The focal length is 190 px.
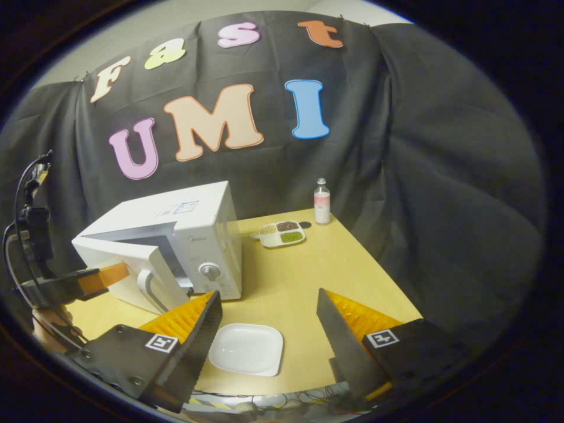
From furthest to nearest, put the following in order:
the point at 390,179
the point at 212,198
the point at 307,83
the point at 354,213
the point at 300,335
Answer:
1. the point at 354,213
2. the point at 390,179
3. the point at 307,83
4. the point at 212,198
5. the point at 300,335

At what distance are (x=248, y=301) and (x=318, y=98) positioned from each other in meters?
0.829

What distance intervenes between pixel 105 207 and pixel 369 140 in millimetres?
1358

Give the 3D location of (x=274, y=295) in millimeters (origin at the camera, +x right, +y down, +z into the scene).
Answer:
(-15, 226, 406)

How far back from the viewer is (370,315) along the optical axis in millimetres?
91

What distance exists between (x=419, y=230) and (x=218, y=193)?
2.562ft

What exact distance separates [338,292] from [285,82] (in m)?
0.824

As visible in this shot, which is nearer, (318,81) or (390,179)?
(318,81)

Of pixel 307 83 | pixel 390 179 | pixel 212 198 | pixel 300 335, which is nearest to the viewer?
pixel 300 335

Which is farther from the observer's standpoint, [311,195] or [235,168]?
[311,195]

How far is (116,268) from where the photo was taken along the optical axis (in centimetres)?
19.1

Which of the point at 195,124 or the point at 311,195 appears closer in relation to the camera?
the point at 195,124

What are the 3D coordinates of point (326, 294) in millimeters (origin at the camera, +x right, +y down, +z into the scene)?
(36, 71, 127)

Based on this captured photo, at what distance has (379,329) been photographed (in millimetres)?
74

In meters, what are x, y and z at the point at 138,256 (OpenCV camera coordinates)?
(-0.198, 0.071, 0.198)

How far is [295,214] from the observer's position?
803mm

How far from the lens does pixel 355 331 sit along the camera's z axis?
78 mm

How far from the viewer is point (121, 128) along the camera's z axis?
52.5 centimetres

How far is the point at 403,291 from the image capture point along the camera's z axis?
0.742 metres

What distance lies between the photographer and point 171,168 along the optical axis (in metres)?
0.662

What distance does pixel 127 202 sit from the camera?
492 mm

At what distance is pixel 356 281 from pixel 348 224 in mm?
506

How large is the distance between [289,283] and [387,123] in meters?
0.806
